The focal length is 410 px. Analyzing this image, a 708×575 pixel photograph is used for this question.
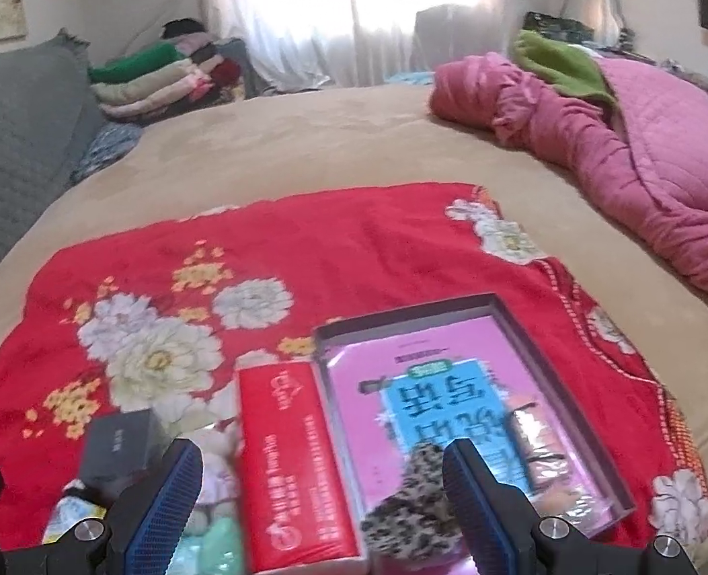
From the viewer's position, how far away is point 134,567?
2.37 inches

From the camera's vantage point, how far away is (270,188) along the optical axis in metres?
0.854

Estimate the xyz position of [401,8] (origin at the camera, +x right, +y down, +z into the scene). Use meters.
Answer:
(0.355, -1.950, 2.404)

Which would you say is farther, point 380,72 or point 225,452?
point 380,72

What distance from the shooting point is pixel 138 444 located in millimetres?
308

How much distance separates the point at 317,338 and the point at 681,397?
0.443 meters

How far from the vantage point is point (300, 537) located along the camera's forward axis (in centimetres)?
22.0

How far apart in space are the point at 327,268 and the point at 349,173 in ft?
1.196

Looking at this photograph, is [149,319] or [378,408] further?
[149,319]

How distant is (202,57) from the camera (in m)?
2.046

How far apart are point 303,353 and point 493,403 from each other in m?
0.217

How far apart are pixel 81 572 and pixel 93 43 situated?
2.695 m

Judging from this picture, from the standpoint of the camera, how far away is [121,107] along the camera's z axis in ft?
5.200

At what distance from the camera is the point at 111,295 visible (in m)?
0.591

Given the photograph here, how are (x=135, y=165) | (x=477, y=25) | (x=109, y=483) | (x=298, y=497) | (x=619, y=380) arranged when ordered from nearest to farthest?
1. (x=298, y=497)
2. (x=109, y=483)
3. (x=619, y=380)
4. (x=135, y=165)
5. (x=477, y=25)

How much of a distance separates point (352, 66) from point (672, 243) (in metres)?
2.519

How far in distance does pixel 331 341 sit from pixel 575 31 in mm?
3416

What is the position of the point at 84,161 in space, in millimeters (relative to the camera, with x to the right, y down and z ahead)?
(-986, -505, 1265)

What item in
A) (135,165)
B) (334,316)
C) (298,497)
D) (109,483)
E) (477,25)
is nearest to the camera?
(298,497)

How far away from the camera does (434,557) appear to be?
225 millimetres

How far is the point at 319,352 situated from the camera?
433 mm

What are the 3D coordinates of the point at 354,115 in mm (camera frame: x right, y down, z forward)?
(7, -579, 1313)

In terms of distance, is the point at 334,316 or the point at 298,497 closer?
the point at 298,497
